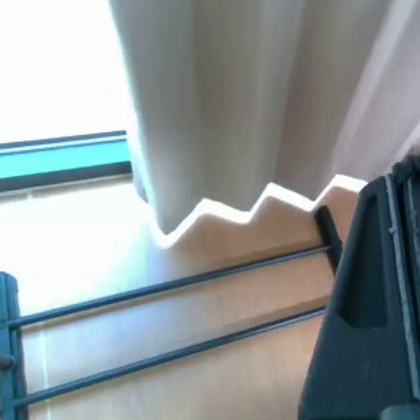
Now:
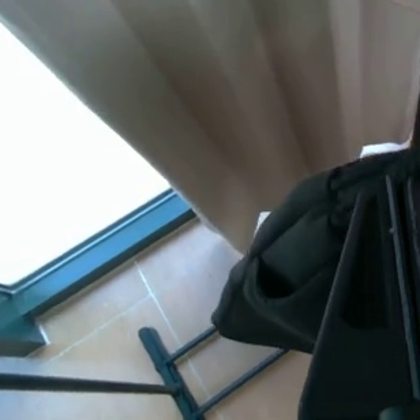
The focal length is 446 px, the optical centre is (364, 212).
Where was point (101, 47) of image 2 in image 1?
out of view
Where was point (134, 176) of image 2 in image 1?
[79, 98]
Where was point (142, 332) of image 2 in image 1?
out of view
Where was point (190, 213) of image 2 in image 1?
[124, 166]
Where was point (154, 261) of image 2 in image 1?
[54, 202]
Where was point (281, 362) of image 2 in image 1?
[157, 371]
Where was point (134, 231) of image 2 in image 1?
[47, 159]
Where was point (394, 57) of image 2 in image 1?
[415, 90]
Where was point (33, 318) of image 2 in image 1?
out of view
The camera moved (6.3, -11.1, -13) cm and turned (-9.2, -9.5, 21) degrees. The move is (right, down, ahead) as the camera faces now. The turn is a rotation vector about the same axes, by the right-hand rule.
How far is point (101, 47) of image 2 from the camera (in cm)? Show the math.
Match in image 1: out of view, so can't triangulate
Depth by eye ≈ 59.0 cm
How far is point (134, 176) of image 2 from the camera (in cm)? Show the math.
Match in image 1: (79, 98)
Lens distortion: small
Without the rotation = (79, 98) rotated by (9.2, 9.5, -21) degrees = (133, 127)
Parallax in y = 127 - 176 = -49 px
Pixels from centre = 127 - 212 = -85 px
Depth = (focal length × move down - pixels from centre × move ahead) / parallax = (446 × (-11.1) - (-85) × (-13)) / (-49) = (-4950.6 - 1105) / (-49) = -6055.6 / (-49) = 123.6 cm
